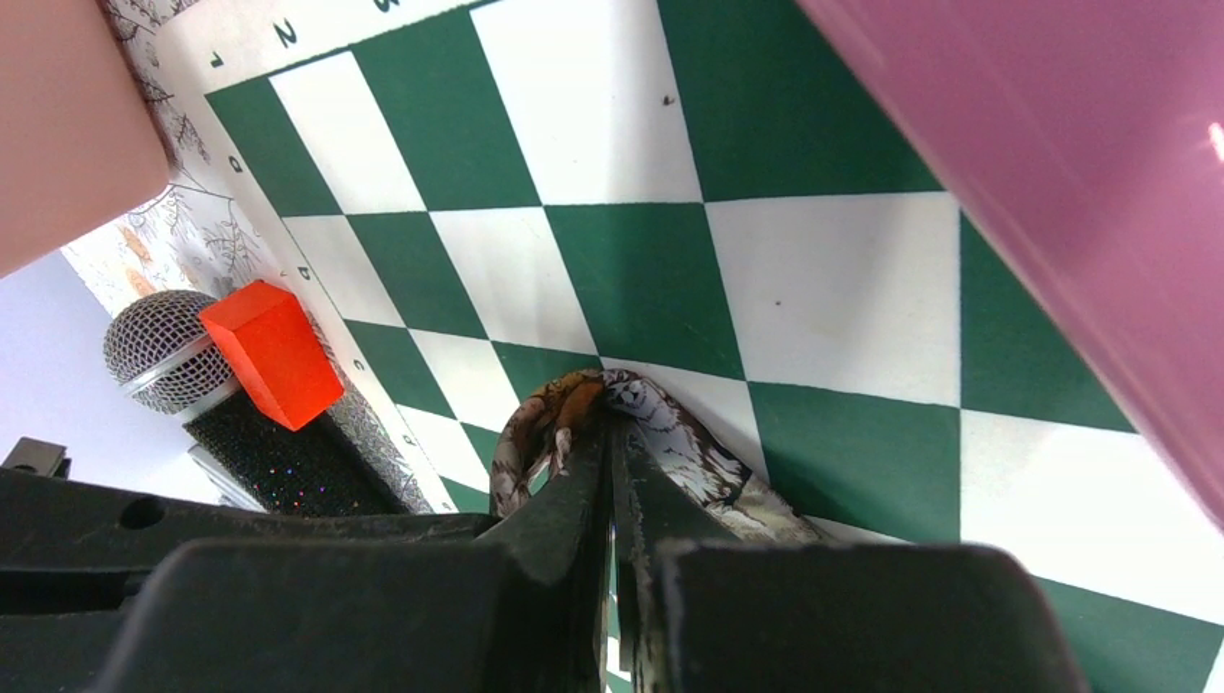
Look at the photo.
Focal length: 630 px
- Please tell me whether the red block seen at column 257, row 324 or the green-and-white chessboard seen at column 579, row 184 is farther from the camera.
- I think the red block.
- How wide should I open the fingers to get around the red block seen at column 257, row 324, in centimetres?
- Something like 3.2 centimetres.
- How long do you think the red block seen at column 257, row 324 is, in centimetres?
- 5.4 centimetres, roughly.
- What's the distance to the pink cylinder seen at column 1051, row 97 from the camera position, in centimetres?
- 6.5 centimetres, roughly.
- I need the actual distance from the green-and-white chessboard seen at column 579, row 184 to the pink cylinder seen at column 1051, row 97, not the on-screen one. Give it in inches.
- Roughly 2.9 inches in a straight line.
